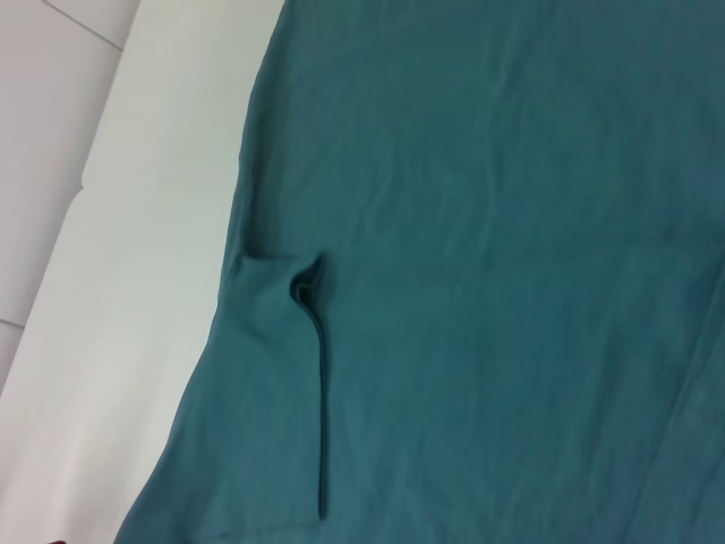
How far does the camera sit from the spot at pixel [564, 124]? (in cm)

about 36.7 centimetres

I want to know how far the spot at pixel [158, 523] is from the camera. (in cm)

about 47.7 centimetres

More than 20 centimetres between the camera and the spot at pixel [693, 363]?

yep

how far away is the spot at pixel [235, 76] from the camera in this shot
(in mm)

about 659 millimetres

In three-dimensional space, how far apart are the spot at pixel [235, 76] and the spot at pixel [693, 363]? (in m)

about 0.512 metres

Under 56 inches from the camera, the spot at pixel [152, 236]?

yep

